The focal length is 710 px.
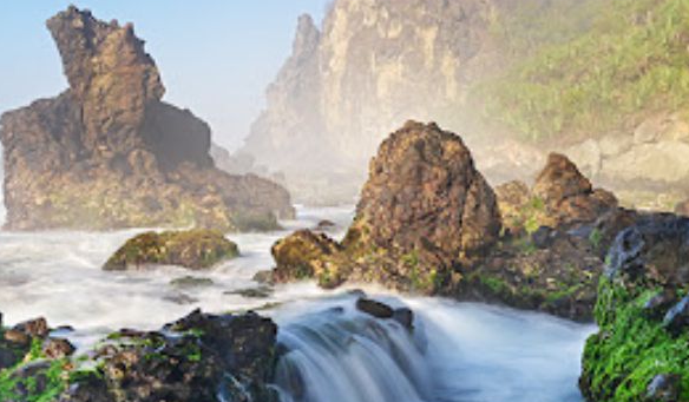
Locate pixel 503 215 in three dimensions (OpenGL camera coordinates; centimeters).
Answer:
(450, -38, -2081)

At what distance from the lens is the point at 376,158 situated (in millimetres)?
18997

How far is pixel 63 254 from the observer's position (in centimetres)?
2755

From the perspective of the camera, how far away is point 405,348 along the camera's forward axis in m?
12.8

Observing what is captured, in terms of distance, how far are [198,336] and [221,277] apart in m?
11.2

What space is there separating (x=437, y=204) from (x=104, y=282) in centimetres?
959

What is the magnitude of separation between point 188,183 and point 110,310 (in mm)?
24517

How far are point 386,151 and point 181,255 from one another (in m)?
7.65

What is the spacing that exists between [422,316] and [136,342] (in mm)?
7642

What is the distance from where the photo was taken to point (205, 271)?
70.3 feet

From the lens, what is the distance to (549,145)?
6169 centimetres

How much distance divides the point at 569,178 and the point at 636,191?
24.0 m

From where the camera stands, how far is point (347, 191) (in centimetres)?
6784

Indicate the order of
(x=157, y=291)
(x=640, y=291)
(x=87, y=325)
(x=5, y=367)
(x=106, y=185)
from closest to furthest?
(x=5, y=367) → (x=640, y=291) → (x=87, y=325) → (x=157, y=291) → (x=106, y=185)

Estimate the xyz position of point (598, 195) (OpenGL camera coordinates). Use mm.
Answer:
(7322, 201, -21179)

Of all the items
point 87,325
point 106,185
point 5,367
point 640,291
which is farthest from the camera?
point 106,185

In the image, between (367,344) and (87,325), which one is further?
(87,325)

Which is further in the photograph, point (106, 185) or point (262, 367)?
point (106, 185)

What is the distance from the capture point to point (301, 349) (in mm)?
11038

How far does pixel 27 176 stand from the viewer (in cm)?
3895

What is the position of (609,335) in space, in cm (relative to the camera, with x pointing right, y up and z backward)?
(371, -188, -1042)

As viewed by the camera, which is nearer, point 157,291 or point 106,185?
point 157,291

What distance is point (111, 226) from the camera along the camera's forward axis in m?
37.0
